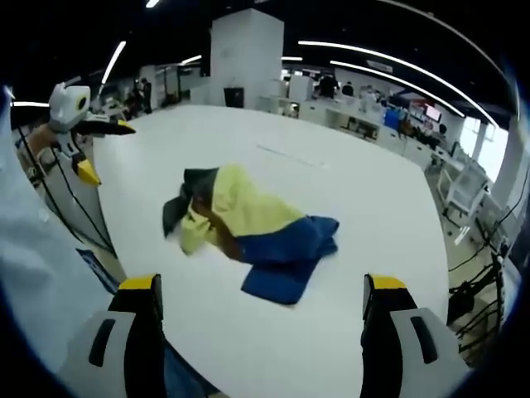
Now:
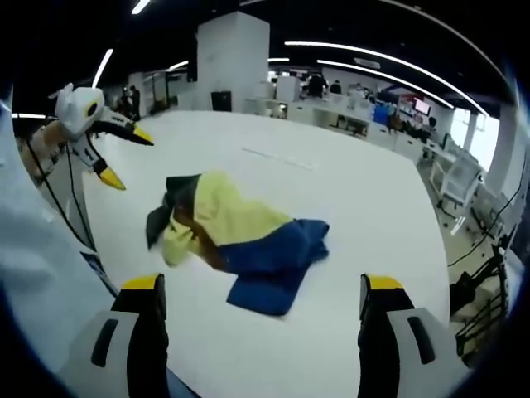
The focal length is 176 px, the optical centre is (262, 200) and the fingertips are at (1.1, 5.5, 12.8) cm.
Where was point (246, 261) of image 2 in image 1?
[261, 252]
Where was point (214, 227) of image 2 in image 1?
[231, 219]
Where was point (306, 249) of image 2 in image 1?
[317, 244]
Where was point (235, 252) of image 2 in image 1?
[251, 243]
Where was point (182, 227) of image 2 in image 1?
[200, 217]
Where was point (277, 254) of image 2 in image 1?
[289, 246]
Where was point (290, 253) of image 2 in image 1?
[302, 246]
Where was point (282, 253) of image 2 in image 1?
[295, 246]
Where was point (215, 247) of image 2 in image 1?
[233, 238]
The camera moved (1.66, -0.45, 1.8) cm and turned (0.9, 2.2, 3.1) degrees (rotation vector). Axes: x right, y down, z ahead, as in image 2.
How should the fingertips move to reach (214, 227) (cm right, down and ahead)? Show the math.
Match in image 1: (231, 219)
Lens distortion: too large to triangulate
Depth ≈ 28.0 cm
Right of the camera ≈ -7.9 cm
Down from the camera ≈ 4.5 cm
Offset = (right, down, depth) - fingertips = (-7.9, 4.5, 28.0) - (1.1, 5.5, 12.8) = (-9.0, -1.0, 15.2) cm
Would the fingertips close on that exact spot? no
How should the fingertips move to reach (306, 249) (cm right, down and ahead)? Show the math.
Match in image 1: (317, 244)
Lens distortion: small
With the camera's turn undone = (317, 244) rotated by (-0.9, -2.2, -3.1) degrees = (312, 244)
Shift in x = 312 - 306 = 6 px, too small to triangulate
Depth ≈ 23.7 cm
Right of the camera ≈ 6.3 cm
Down from the camera ≈ 7.1 cm
Offset = (right, down, depth) - fingertips = (6.3, 7.1, 23.7) - (1.1, 5.5, 12.8) = (5.2, 1.6, 10.9) cm
Would the fingertips close on that exact spot? no
